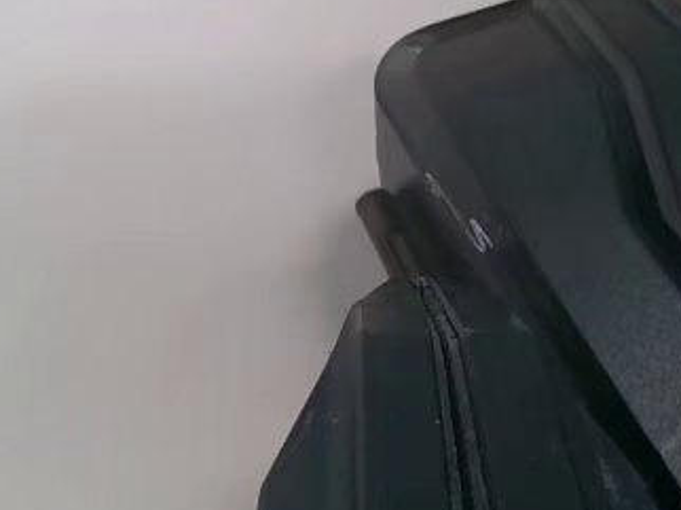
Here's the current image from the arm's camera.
Seen from the camera, the spot at [542, 472] lies at a depth of 63 mm.
Of the spot at [675, 34] and the spot at [504, 337], the one nearer the lens is the spot at [504, 337].
From the lens, the spot at [405, 115] is about 108 mm away.
Behind the spot at [472, 439], at a greater camera distance, sits the spot at [624, 221], by 28 mm.
